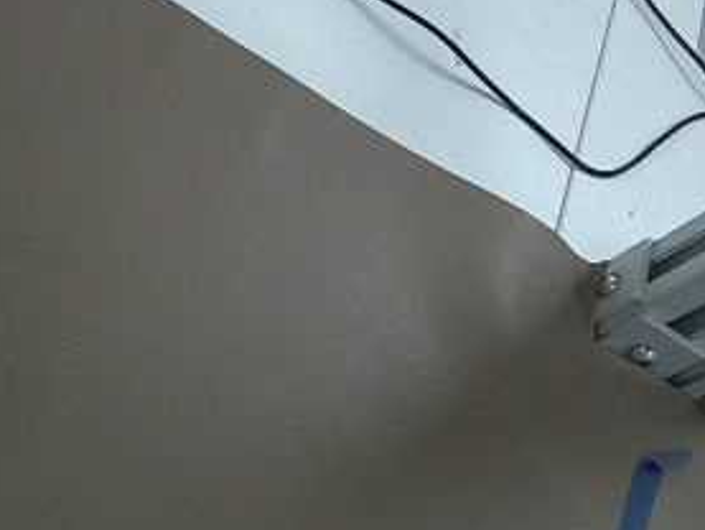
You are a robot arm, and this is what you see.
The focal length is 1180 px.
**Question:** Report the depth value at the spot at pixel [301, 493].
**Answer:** Around 324 mm.

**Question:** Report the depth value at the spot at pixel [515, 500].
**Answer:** Around 359 mm.

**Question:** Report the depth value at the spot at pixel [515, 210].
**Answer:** Around 402 mm.

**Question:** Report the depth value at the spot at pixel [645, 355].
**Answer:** Around 392 mm.

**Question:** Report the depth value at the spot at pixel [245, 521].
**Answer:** Around 313 mm.

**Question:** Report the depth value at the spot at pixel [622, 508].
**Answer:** Around 378 mm.

